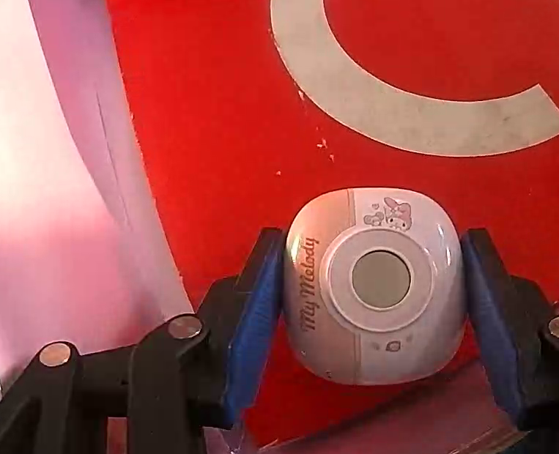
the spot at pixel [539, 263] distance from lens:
4.7 in
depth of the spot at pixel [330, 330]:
4.0 in
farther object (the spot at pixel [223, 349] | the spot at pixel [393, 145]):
the spot at pixel [393, 145]
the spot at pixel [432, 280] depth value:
4.0 in
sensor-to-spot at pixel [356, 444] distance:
4.7 in
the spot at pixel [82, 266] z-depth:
4.7 in
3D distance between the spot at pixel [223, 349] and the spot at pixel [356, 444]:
2.5 in
